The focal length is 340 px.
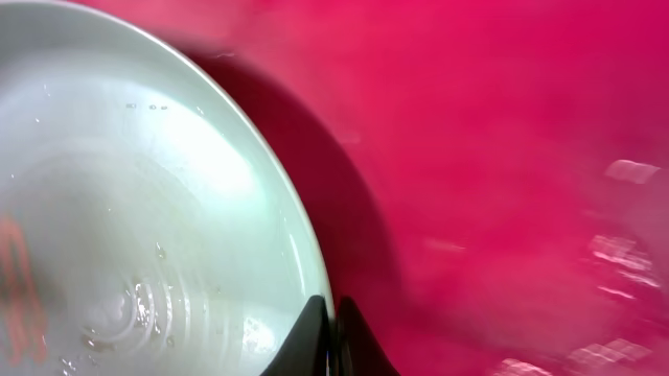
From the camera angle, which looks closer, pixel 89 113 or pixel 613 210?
pixel 613 210

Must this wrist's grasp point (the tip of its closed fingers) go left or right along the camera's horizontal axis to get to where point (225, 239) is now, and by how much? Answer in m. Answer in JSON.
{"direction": "left", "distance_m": 0.033}

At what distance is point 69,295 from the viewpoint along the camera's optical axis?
12.3 cm

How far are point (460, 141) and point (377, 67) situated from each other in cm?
2.9

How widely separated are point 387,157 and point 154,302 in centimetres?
9.3

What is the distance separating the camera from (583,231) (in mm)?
85

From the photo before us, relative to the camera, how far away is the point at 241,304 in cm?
11.0

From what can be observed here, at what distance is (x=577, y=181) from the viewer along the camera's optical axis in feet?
0.275

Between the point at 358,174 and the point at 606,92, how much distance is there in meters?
0.063

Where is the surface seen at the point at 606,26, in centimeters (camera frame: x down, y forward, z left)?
(-3.7, 7.8, -6.4)

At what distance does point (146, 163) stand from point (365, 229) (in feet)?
0.239

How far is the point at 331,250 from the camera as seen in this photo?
0.099 meters

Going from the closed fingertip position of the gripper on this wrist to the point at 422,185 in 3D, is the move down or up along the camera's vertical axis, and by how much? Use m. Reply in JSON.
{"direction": "up", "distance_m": 0.035}

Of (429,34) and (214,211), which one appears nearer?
(429,34)

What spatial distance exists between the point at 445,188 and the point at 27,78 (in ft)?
0.458

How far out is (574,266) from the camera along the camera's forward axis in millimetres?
87

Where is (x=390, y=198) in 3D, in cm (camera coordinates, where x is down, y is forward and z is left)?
(0.3, 9.4, -1.6)

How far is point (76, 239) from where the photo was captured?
0.119m

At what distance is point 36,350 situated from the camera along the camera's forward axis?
126 mm

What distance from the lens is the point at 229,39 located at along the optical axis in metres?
0.097

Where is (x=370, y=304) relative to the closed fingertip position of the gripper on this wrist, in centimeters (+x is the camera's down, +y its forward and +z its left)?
(0.0, 0.4, -1.2)

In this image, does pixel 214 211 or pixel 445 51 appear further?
pixel 214 211

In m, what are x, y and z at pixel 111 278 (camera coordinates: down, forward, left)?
(0.032, 0.119, 0.078)

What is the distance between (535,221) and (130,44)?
4.90 inches

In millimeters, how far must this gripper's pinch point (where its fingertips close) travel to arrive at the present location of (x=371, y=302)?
13
